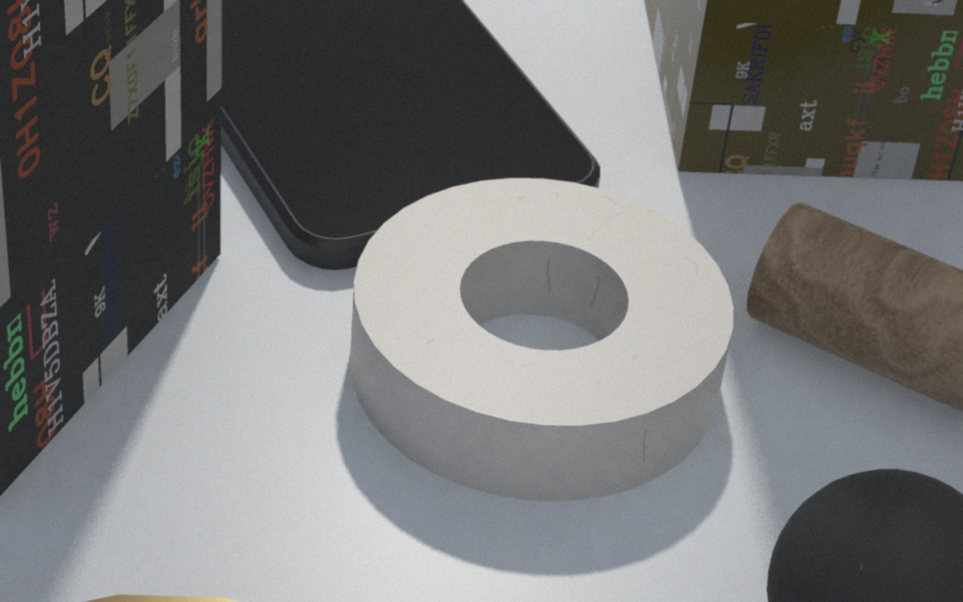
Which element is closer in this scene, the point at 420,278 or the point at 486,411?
the point at 486,411

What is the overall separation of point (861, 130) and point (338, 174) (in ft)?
0.37

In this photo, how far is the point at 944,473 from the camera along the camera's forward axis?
0.42 meters

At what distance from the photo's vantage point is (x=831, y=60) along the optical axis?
1.525 ft

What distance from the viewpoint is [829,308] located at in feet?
1.39

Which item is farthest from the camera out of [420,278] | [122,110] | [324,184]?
[324,184]

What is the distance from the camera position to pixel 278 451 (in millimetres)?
408

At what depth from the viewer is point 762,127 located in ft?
1.56

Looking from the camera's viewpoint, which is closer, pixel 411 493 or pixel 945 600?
pixel 945 600

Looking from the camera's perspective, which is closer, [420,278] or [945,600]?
[945,600]

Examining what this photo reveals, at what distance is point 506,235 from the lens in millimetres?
431

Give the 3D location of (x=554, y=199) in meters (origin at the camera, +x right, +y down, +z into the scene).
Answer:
(0.014, -0.020, 0.441)

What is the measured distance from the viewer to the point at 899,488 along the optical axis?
14.03 inches

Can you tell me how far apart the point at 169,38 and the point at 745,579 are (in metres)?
0.14

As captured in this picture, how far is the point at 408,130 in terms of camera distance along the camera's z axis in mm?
473

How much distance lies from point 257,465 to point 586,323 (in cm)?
7.5

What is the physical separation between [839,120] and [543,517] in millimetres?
126

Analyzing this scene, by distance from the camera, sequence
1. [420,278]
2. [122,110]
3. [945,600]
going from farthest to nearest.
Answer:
[420,278] → [122,110] → [945,600]

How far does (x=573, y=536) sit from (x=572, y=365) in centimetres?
3.1

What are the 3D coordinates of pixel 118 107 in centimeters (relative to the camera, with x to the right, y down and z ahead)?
(-6.3, -3.4, 38.5)

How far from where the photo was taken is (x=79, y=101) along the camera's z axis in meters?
0.37

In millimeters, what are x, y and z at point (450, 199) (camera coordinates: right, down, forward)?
(-6, -20, 438)

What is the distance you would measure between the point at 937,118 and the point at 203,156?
0.16 m
